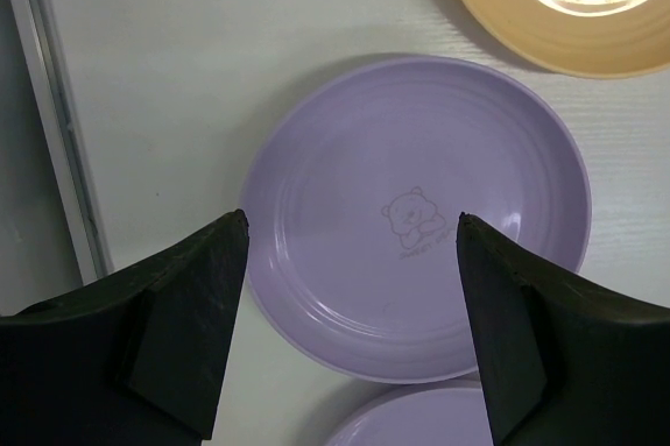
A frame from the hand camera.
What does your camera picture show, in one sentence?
It shows a purple plate with a bear drawing on a pale surface, between my dark gripper fingers, with parts of two other dishes at the edges.
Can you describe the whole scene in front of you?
I'm looking down at a pale surface with a round purple plate in the middle, which has a line drawing of a bear on it. Part of another purple plate shows at the bottom, and part of a yellowish-orange dish shows at the top right. My two dark gripper fingers reach in from the lower left and lower right, and a metal strip runs along the left side.
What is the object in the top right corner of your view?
Part of a yellowish-orange dish
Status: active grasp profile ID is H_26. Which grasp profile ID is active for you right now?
H_26
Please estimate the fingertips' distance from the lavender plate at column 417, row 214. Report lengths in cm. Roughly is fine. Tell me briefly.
I estimate 13 cm.
